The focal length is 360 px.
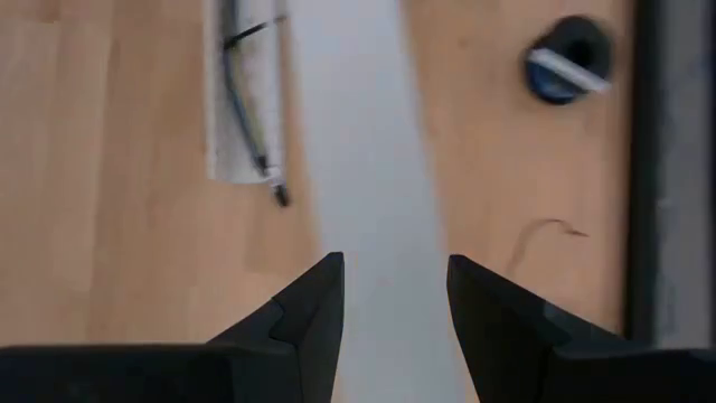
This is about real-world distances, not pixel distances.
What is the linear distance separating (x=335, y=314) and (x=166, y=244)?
0.271 meters

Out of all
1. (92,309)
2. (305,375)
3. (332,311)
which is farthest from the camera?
(92,309)

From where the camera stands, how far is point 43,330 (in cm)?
29.5

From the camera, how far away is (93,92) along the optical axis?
303mm

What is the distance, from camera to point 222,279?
1.008 ft

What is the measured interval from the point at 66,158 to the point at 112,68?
0.084 meters

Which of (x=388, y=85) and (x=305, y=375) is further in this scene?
(x=388, y=85)

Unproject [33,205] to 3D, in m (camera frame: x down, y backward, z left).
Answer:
(0.002, -0.297, 0.270)

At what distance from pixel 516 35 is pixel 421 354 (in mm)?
302

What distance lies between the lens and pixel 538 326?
63mm

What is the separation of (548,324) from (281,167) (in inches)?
10.78

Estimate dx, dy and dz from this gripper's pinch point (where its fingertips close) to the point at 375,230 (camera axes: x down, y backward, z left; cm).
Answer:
(0.5, -20.9, -0.2)

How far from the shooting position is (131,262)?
0.302 m

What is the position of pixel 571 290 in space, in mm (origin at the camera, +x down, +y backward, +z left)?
(80, -330, -192)

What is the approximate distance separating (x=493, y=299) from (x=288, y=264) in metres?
0.257

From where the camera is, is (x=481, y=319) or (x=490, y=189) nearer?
(x=481, y=319)

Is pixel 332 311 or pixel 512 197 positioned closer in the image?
pixel 332 311

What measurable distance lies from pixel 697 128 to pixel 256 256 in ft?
1.387

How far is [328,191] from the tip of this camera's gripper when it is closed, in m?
0.213

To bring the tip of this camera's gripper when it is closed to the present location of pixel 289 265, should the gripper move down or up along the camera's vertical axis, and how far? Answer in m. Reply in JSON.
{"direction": "down", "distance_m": 0.035}

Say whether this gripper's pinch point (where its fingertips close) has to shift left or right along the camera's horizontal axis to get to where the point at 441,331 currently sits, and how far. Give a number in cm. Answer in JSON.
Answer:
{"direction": "right", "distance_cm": 6.0}

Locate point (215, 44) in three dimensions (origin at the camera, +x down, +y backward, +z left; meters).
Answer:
(-0.135, -0.306, 0.123)

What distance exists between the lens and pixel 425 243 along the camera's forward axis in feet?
1.055

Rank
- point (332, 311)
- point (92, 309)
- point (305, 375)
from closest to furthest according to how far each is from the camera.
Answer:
1. point (305, 375)
2. point (332, 311)
3. point (92, 309)

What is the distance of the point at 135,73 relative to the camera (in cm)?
30.6

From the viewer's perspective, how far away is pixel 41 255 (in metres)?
0.296

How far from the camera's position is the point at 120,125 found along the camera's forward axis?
30.4 centimetres
